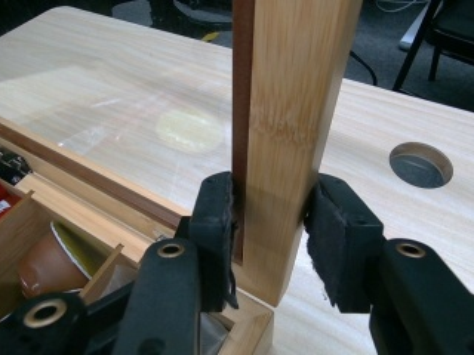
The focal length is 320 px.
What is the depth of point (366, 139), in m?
0.29
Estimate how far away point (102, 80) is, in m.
0.37
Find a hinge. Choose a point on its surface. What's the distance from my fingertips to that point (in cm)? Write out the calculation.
Where the fingertips would meet: pixel (267, 196), depth ≈ 11.2 cm
Hinge: pixel (8, 166), depth ≈ 19.7 cm
Forward = object depth - fingertip depth = 19.7 - 11.2 = 8.5 cm
Right of the fingertips ≈ -15.3 cm
Down from the fingertips ≈ -1.3 cm
Straight-line distance = √(forward² + right² + down²) = √(8.5² + (-15.3)² + (-1.3)²) = 17.6 cm
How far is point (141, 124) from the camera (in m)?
0.32
